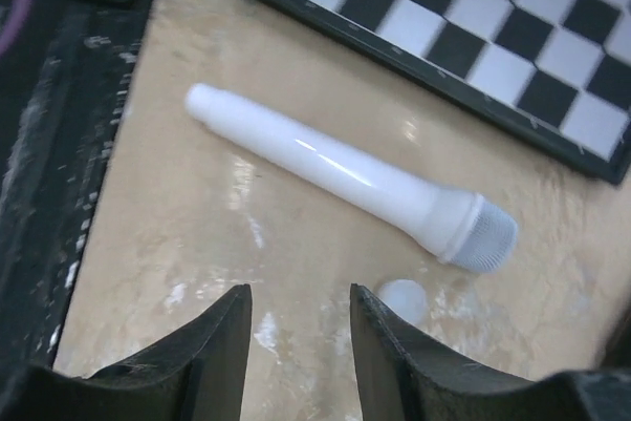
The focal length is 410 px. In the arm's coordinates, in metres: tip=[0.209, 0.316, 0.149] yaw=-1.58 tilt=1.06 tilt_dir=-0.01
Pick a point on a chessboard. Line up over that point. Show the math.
Chessboard: pixel (534, 59)
Where the gripper would land: (302, 306)
Gap right in the image: about 0.161 m
Gap up in the image: about 0.168 m
Image right, in the arm's axes = (cos(yaw), sin(yaw)) = (cos(-1.58), sin(-1.58)) = (-0.009, -1.000)
Image up, in the arm's axes = (-sin(yaw), cos(yaw)) = (1.000, -0.009)
Move = gap right * image right + gap up * image up = 0.161 * (-0.009, -1.000) + 0.168 * (1.000, -0.009) = (0.167, -0.163) m
New position = tip + move = (0.209, 0.316) + (0.167, -0.163) = (0.376, 0.153) m
Distance to move = sqrt(0.167^2 + (-0.163)^2) = 0.233 m
Lined up already (within 0.02 m)? 0.233 >= 0.02, so no
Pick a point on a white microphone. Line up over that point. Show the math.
White microphone: pixel (461, 228)
Where the gripper would land: (302, 306)
Gap right in the image: about 0.094 m
Gap up in the image: about 0.044 m
Image right, in the arm's axes = (cos(yaw), sin(yaw)) = (cos(-1.58), sin(-1.58)) = (-0.009, -1.000)
Image up, in the arm's axes = (-sin(yaw), cos(yaw)) = (1.000, -0.009)
Move = gap right * image right + gap up * image up = 0.094 * (-0.009, -1.000) + 0.044 * (1.000, -0.009) = (0.043, -0.094) m
New position = tip + move = (0.209, 0.316) + (0.043, -0.094) = (0.252, 0.222) m
Distance to move = sqrt(0.043^2 + (-0.094)^2) = 0.103 m
Lined up already (within 0.02 m)? 0.103 >= 0.02, so no
